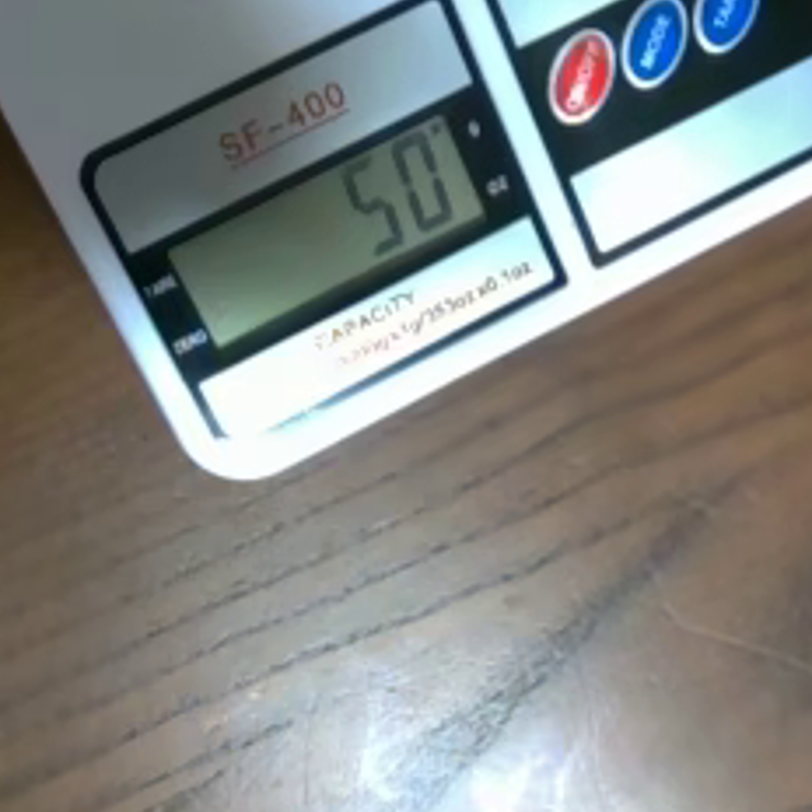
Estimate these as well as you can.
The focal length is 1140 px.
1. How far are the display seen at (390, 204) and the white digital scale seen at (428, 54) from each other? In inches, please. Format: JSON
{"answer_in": 1.0}
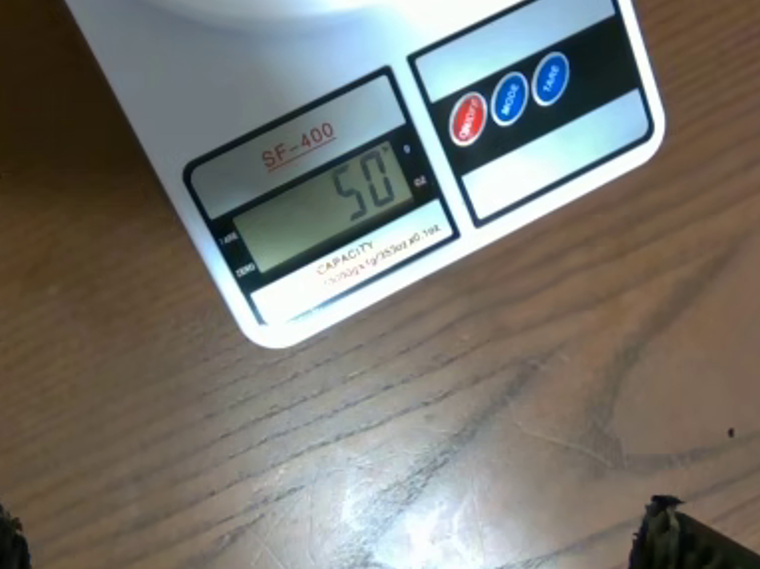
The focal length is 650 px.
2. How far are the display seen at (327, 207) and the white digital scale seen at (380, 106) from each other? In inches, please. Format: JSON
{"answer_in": 1.3}
